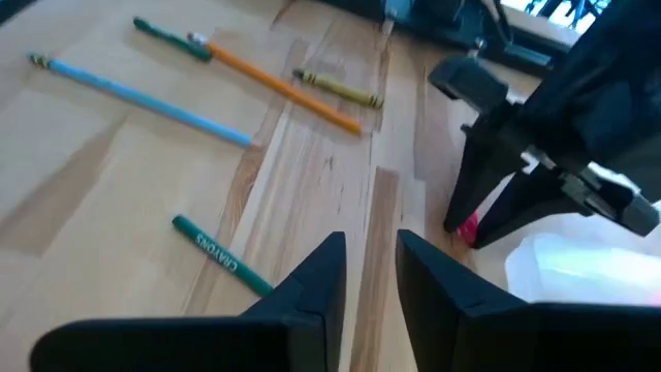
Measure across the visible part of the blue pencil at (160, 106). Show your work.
Actual span ≈ 17.6 cm
Edge pixels: (28, 55), (250, 142)
Span in pixels = √((250 − 28)² + (142 − 55)²) = 238 px
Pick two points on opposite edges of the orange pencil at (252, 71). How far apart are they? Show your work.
Actual span ≈ 17.8 cm
Edge pixels: (188, 36), (360, 130)
Span in pixels = √((360 − 188)² + (130 − 36)²) = 196 px
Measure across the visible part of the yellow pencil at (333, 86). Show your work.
Actual span ≈ 8.8 cm
Edge pixels: (294, 72), (382, 104)
Span in pixels = √((382 − 294)² + (104 − 72)²) = 94 px
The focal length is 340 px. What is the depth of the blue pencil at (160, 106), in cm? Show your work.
Distance = focal length × actual span ÷ span in pixels = 340 × 17.6 ÷ 238 = 25.1 cm
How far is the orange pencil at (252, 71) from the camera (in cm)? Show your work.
Distance = focal length × actual span ÷ span in pixels = 340 × 17.8 ÷ 196 = 30.9 cm
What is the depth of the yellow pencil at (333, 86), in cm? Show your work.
Distance = focal length × actual span ÷ span in pixels = 340 × 8.8 ÷ 94 = 31.8 cm
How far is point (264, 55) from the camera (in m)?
0.318
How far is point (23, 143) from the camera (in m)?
0.212
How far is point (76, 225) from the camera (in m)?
0.193
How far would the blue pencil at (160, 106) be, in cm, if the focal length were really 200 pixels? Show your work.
Distance = focal length × actual span ÷ span in pixels = 200 × 17.6 ÷ 238 = 14.8 cm
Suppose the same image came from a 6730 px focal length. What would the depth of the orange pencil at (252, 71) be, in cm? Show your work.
Distance = focal length × actual span ÷ span in pixels = 6730 × 17.8 ÷ 196 = 611.2 cm
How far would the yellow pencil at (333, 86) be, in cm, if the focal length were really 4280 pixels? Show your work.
Distance = focal length × actual span ÷ span in pixels = 4280 × 8.8 ÷ 94 = 400.7 cm
